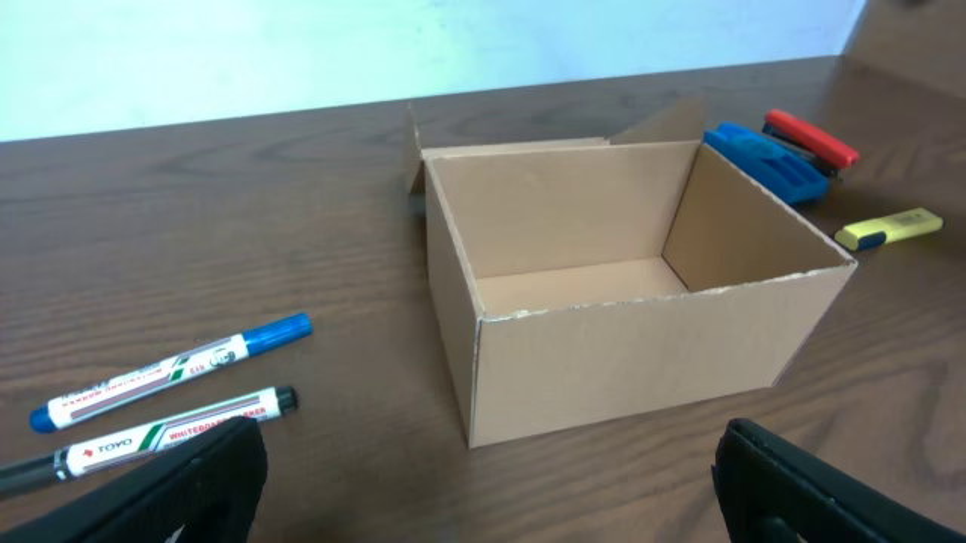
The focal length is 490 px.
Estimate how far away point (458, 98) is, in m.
0.619
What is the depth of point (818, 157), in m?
0.511
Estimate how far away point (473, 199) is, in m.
0.295
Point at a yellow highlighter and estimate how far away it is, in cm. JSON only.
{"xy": [873, 233], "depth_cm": 40.9}
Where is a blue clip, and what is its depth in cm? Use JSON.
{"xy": [770, 163], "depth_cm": 47.8}
